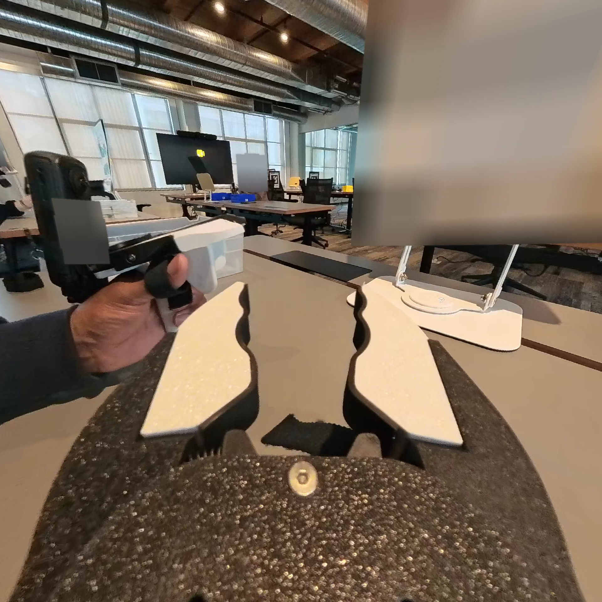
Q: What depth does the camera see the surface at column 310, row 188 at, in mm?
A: ~3893 mm
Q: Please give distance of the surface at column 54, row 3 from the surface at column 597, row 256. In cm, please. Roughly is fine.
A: ~551 cm
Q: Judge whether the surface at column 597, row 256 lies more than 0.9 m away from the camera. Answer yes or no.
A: Yes
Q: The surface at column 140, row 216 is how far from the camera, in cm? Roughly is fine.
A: ~171 cm
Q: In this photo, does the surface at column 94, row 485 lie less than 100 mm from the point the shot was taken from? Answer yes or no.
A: Yes
